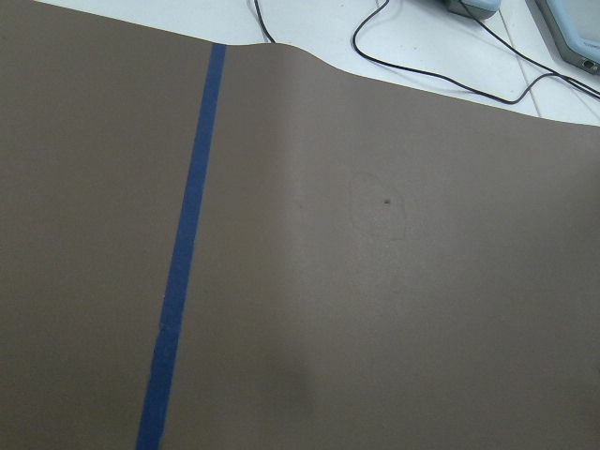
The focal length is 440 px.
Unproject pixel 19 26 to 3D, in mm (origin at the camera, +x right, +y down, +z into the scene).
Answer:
(-181, -129, 278)

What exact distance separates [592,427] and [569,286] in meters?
0.087

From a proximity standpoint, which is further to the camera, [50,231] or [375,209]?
[375,209]

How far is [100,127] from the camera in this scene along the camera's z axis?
0.837 feet

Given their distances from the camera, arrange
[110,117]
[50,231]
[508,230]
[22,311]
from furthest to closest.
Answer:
[508,230] > [110,117] > [50,231] > [22,311]

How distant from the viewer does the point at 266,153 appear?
0.909 ft

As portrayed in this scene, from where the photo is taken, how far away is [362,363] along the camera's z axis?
22.3 cm

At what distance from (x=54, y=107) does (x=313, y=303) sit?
0.617 ft

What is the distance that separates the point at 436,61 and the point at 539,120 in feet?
0.759

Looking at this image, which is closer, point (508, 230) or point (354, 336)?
point (354, 336)

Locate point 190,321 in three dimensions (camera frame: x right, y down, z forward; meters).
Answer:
(-0.053, 0.045, 0.212)

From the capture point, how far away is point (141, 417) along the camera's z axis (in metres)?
0.186

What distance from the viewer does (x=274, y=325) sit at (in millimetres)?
221

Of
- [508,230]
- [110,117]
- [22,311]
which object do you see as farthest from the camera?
[508,230]

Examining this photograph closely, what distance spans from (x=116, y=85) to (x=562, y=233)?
0.318 m

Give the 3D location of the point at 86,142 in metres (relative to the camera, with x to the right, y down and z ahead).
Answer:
(-0.121, -0.048, 0.247)

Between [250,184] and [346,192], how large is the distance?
0.201ft

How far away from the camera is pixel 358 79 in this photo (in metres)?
0.337

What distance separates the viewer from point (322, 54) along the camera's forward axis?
1.685 feet

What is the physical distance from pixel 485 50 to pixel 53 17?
1.780 ft

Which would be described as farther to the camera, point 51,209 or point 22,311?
point 51,209

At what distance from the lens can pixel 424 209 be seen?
11.34 inches

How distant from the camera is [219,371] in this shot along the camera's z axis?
20.4 cm
